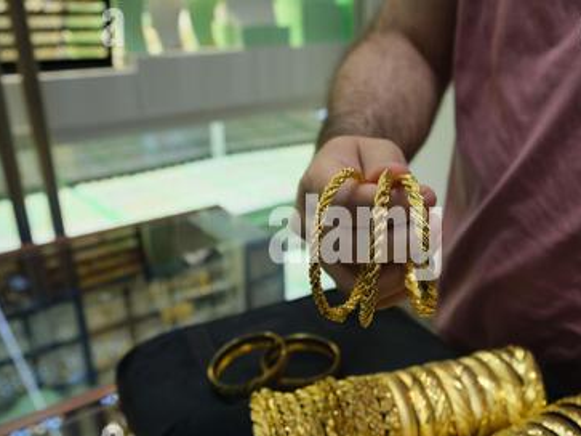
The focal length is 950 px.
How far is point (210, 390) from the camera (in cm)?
60.2
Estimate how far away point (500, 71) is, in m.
0.515
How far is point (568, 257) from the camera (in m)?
0.510
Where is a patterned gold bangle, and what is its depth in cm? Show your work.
Pixel: (375, 250)
Endpoints: (365, 326), (386, 170)
Span in pixels = sqrt((386 - 365)**2 + (326 - 170)**2) = 157 px
Real span ~ 5.8 cm
Distance from the camera = focal length * real span / span in pixels = 950 * 5.8 / 157 = 35.1 cm
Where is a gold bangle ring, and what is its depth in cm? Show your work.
Pixel: (242, 351)
Endpoints: (210, 382), (284, 343)
Span in pixels = sqrt((284 - 210)**2 + (382 - 343)**2) = 84 px
Real span ~ 5.7 cm
Distance from the camera = focal length * real span / span in pixels = 950 * 5.7 / 84 = 64.5 cm
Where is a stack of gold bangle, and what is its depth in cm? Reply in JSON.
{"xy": [392, 415], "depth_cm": 52.4}
